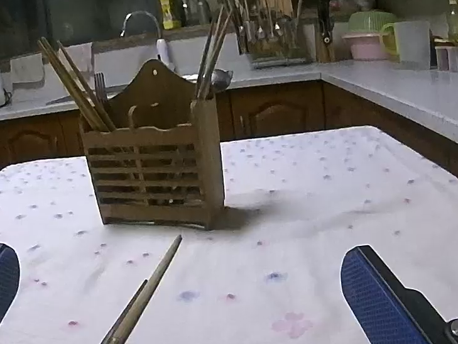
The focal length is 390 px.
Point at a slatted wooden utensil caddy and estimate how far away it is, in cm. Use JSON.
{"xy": [157, 169], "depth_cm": 41.6}
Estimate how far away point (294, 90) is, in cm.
140.9
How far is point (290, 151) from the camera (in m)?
0.64
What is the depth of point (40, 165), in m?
0.79
